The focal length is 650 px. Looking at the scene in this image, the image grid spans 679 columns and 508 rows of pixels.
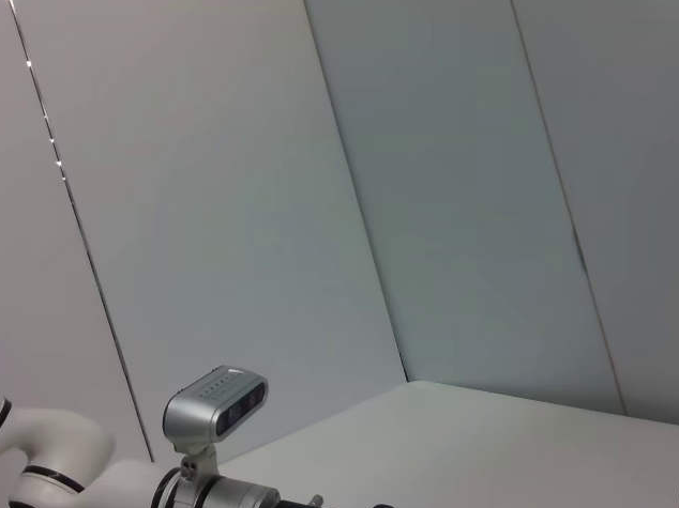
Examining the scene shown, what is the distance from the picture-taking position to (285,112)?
969mm

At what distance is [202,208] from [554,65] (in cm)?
49.4

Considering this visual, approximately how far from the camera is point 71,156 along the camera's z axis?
32.96 inches

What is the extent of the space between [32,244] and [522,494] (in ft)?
2.07

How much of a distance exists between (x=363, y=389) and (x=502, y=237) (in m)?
0.36

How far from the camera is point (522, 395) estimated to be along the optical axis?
2.730ft

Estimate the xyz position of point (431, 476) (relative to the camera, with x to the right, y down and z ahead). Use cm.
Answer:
(9.4, 22.9, 66.8)

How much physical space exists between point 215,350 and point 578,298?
482 millimetres

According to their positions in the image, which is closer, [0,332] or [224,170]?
[0,332]

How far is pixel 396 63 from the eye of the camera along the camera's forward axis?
856mm

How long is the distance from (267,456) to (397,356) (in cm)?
27.0

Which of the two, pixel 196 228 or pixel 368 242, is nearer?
pixel 196 228

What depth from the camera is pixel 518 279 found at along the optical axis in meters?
0.78

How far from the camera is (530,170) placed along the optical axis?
0.72 metres

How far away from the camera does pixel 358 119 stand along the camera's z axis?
0.96 metres

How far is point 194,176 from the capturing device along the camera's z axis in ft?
2.96

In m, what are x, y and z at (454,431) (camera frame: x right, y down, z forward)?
(0.137, 0.212, 0.772)

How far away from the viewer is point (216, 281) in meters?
0.91

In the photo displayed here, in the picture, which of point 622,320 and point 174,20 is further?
point 174,20

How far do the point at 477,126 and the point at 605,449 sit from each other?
14.92 inches

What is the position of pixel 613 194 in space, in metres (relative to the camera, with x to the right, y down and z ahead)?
(0.269, -0.059, 0.640)

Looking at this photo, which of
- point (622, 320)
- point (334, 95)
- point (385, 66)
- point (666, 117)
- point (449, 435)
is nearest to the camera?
point (666, 117)

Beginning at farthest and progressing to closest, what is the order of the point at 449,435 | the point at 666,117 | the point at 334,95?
the point at 334,95, the point at 449,435, the point at 666,117
